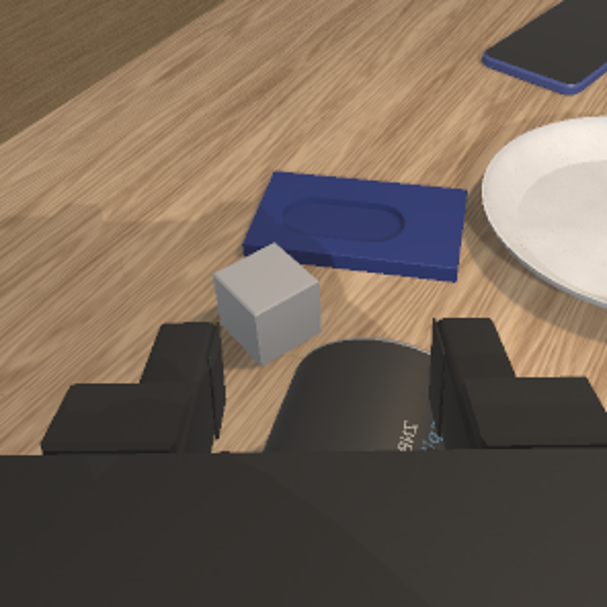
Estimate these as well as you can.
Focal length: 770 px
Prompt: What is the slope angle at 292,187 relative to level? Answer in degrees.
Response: 0°

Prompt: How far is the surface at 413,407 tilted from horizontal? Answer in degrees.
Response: 19°

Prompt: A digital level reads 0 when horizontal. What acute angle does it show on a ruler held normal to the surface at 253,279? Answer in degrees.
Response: 90°

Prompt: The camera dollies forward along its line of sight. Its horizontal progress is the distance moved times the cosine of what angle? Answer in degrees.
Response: 45°

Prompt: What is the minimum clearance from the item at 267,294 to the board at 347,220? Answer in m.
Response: 0.02m

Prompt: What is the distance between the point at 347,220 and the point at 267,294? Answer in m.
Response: 0.10m

